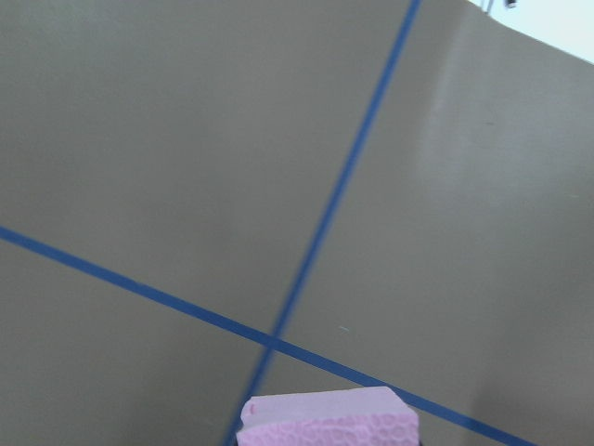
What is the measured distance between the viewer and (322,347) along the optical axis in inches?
14.36

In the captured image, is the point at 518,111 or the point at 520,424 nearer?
the point at 520,424

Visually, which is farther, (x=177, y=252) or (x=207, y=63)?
(x=207, y=63)

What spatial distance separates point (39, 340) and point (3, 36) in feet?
0.943

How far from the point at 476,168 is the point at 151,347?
32.9 centimetres

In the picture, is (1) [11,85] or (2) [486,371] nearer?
(2) [486,371]

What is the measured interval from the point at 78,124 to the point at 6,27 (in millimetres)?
127

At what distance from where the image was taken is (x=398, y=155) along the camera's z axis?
0.399m

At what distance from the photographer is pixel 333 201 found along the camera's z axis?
1.276 feet

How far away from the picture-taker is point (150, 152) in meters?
0.391

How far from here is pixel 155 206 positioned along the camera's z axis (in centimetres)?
38.2

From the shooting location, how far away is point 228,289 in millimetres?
371

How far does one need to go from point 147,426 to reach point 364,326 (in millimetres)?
195

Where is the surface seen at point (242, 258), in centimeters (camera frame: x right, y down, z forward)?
(-4.7, 3.0, 37.6)

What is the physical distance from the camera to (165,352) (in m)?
0.359

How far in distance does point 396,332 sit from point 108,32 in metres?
0.385

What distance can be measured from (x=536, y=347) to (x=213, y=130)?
0.344m

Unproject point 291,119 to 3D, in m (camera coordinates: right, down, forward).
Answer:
(-0.005, -0.098, 0.402)

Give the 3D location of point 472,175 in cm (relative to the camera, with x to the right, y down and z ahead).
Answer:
(16.3, -4.6, 39.9)

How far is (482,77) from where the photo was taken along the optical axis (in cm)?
41.7

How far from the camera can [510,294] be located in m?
0.379
